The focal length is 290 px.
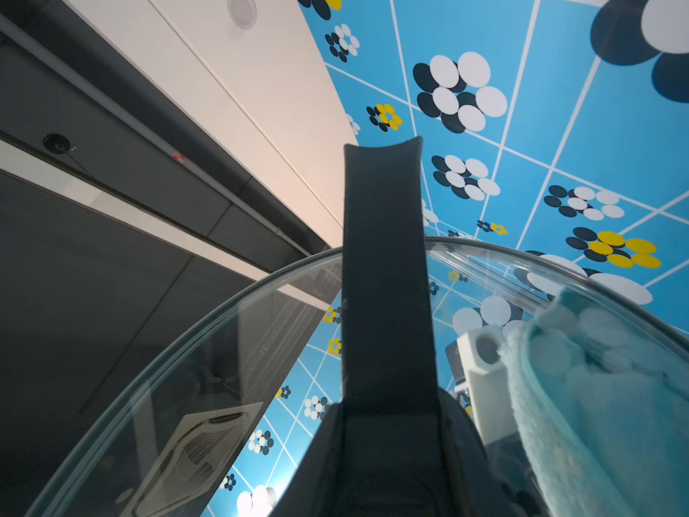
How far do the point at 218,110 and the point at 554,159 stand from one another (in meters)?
1.668

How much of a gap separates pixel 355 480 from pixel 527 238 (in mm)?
586

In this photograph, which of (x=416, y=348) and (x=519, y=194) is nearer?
(x=416, y=348)

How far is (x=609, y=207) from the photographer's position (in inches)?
13.45

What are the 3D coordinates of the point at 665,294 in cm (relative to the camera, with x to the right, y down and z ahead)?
(50.5, 5.4, 39.5)

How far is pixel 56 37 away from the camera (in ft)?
4.485

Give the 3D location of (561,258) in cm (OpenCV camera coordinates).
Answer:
(41.8, 0.0, 50.7)

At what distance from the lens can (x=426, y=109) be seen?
0.434m

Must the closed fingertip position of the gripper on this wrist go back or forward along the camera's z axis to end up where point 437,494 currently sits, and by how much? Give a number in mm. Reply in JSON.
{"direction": "back", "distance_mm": 25}

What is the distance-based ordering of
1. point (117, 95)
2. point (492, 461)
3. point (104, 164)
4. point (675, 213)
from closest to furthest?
point (492, 461), point (675, 213), point (117, 95), point (104, 164)

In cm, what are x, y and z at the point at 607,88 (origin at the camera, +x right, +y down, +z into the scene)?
(24.6, -14.9, 23.9)

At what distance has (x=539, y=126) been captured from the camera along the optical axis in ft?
1.052

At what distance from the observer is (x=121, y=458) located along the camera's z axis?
12.6 cm

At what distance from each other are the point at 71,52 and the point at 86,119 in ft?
0.944

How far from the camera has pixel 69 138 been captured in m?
1.620

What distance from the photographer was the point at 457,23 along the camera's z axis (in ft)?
0.960

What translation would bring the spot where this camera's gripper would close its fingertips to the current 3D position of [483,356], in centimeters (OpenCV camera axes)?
(9.6, 2.1, 11.6)

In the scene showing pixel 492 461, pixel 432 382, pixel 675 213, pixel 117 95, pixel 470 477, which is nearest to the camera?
pixel 470 477

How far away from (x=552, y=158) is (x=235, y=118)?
1.690m

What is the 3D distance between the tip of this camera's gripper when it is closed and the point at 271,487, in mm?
928

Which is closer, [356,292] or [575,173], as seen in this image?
[356,292]

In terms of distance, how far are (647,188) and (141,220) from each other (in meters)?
1.793

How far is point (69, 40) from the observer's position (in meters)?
1.400

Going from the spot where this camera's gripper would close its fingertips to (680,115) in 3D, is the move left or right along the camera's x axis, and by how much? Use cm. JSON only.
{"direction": "right", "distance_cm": 28.0}

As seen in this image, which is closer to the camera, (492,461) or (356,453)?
(356,453)

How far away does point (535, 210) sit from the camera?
44.8 cm

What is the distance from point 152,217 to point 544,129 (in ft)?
5.568
